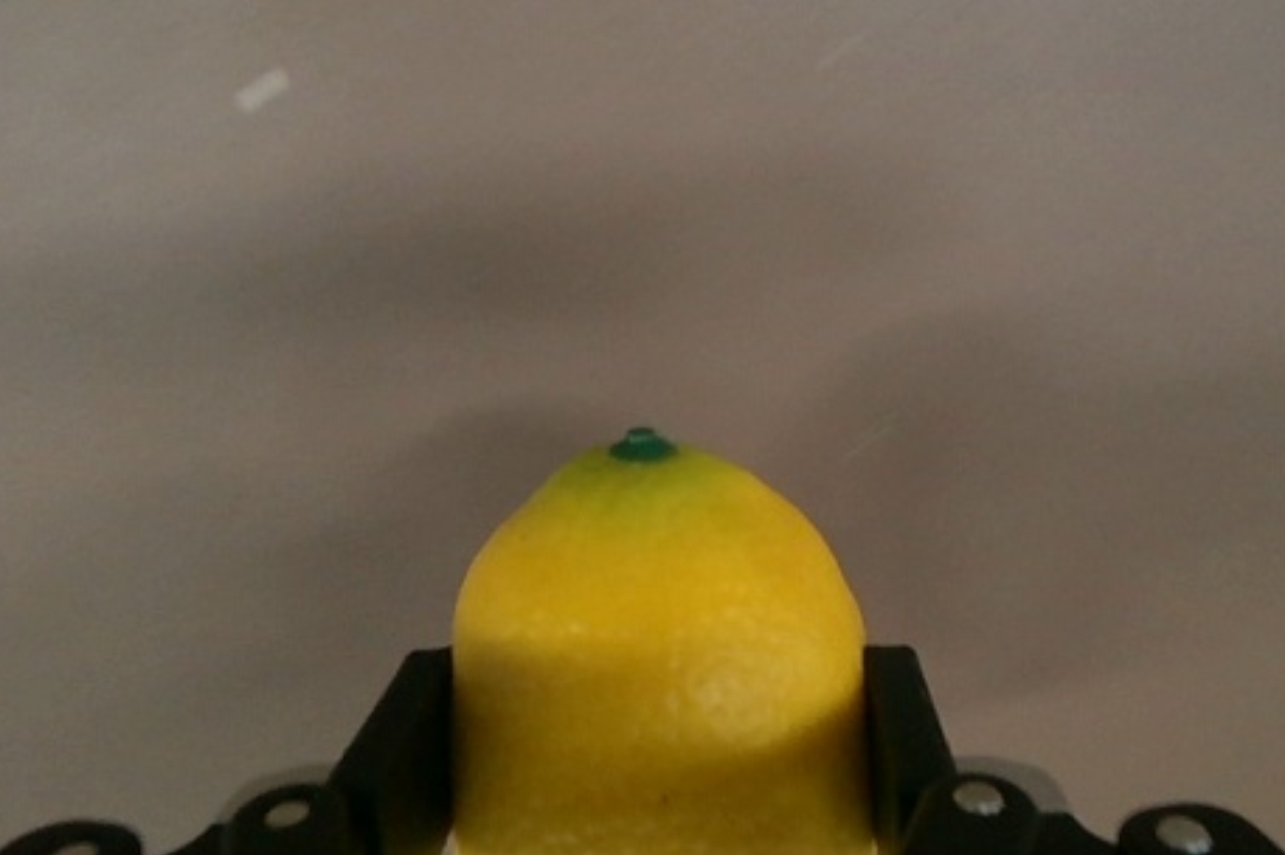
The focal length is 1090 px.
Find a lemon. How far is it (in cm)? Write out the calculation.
Location: (659, 625)
Edge pixels: (454, 698), (861, 698)
Apparent span = 861 - 454 = 407 px
Physical span ≈ 5.4 cm
Distance from the camera = focal length · physical span / apparent span = 1090 · 5.4 / 407 = 14.5 cm
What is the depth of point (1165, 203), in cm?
22.5
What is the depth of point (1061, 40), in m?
0.218
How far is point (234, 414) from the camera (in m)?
0.243
